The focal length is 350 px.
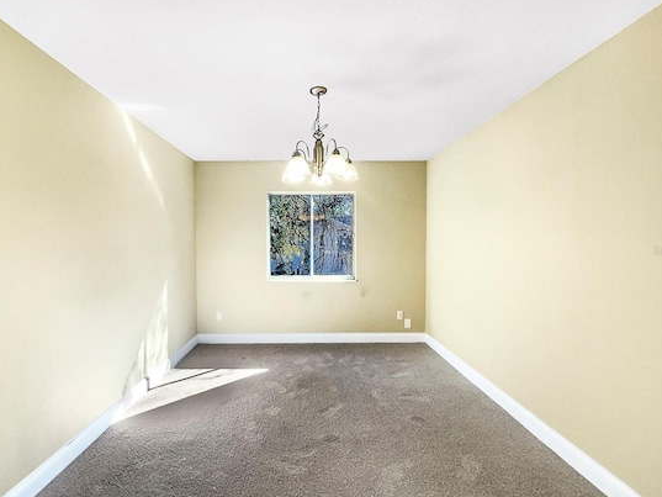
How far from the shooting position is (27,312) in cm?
178

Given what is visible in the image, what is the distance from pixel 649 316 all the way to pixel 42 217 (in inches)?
126

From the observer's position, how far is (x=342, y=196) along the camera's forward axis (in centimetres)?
487

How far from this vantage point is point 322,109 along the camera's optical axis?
2844mm

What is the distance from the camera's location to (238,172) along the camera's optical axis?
15.3ft

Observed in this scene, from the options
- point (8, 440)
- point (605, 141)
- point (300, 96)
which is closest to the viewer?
point (8, 440)

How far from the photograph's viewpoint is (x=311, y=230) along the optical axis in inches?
191

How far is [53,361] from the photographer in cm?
197

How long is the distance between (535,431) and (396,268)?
2.54 meters

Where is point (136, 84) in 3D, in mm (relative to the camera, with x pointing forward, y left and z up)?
(2335, 1338, 1122)

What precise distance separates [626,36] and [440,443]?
8.47 ft

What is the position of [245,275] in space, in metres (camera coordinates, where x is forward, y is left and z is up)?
(4.72, 1.17, -0.37)

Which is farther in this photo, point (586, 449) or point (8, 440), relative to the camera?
point (586, 449)

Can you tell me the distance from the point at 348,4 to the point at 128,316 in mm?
2744

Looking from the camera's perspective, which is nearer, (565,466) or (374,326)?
(565,466)

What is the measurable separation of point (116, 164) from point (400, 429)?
298 centimetres

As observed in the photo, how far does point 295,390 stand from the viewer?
3260 millimetres

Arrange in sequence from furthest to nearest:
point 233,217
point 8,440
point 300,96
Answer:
point 233,217 → point 300,96 → point 8,440

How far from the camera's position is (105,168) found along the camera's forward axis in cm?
254

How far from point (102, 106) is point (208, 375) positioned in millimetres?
2643

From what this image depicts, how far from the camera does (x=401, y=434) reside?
2562mm

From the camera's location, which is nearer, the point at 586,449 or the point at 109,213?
the point at 586,449

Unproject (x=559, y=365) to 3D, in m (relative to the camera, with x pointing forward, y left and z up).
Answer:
(2.41, -1.47, -0.76)
